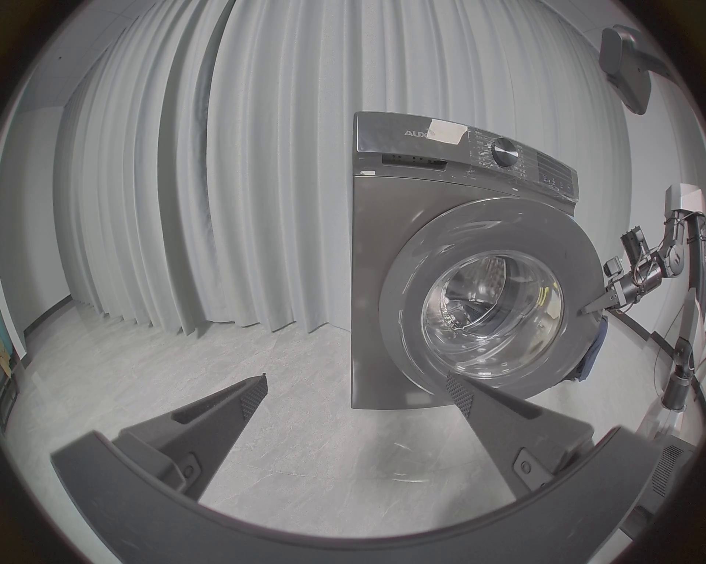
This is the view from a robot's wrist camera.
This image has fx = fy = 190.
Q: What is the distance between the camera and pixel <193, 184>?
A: Approx. 68.4 cm.
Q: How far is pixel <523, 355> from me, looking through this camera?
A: Approx. 41.2 cm.
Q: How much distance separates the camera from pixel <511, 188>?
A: Approx. 29.5 cm.
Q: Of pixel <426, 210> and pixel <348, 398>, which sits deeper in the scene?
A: Pixel <348, 398>.
